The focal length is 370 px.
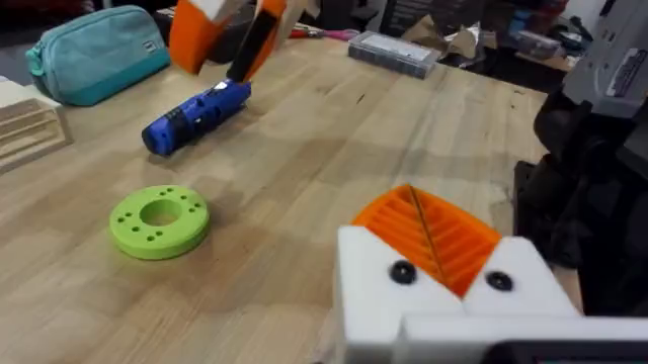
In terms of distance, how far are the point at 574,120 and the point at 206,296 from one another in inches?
15.40

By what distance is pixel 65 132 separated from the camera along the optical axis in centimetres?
43.9

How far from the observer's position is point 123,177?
41.7 centimetres

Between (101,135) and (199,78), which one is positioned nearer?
(101,135)

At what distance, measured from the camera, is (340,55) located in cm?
85.8

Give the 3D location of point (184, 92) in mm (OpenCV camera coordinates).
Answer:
(-221, -151, 597)

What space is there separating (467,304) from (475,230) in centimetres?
4.0

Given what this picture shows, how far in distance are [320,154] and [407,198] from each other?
14.41 inches

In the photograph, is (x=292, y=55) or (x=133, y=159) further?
(x=292, y=55)

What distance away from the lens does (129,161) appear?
1.444 feet

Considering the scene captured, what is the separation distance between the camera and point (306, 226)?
398 mm

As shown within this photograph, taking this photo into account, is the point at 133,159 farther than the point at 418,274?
Yes

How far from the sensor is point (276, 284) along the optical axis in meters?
0.33

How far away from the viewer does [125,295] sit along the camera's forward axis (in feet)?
0.99

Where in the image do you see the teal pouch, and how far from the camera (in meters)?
(96,51), 0.526 meters

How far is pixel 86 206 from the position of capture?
1.224 feet

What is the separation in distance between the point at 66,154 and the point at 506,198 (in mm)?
557

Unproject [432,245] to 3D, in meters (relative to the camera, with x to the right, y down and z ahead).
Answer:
(0.041, 0.022, 0.136)
